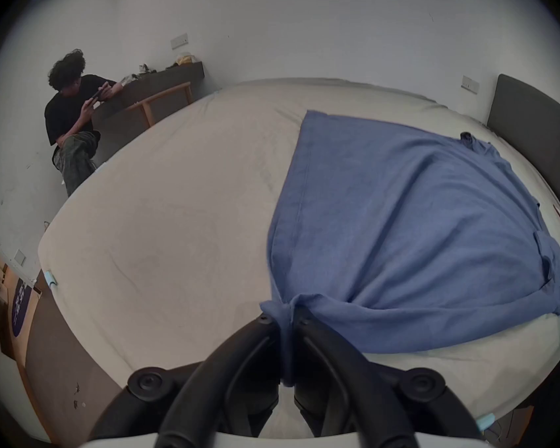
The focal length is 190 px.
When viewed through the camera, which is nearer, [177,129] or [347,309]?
[347,309]

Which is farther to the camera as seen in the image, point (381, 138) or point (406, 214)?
point (381, 138)

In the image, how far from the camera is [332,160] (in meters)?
0.262

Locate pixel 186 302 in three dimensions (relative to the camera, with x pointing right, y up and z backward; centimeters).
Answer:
(-8.4, -7.0, -14.5)

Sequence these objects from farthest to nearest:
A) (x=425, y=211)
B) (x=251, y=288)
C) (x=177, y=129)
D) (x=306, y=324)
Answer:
(x=177, y=129) → (x=425, y=211) → (x=251, y=288) → (x=306, y=324)

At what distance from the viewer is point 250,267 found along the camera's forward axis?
163 mm

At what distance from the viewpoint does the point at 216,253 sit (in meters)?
0.175

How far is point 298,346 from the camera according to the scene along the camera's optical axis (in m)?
0.080

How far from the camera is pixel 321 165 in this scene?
256mm

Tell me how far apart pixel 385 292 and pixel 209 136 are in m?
0.430

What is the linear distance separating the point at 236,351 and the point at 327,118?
464 mm

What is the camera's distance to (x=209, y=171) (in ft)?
0.893

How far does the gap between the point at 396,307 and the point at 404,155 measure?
0.850ft

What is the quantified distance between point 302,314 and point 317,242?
0.086 metres

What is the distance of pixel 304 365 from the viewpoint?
0.243 feet

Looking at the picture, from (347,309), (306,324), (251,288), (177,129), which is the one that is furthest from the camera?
(177,129)

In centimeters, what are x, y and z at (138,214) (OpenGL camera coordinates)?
(-21.0, 1.5, -22.9)

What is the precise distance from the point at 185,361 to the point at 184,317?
0.039 metres

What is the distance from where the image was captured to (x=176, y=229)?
0.201 meters

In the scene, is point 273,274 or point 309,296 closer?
point 309,296

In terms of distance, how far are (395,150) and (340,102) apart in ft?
1.169

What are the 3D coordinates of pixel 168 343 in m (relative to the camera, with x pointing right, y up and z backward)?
(-0.097, -0.101, -0.121)

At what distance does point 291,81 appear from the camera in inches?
35.64
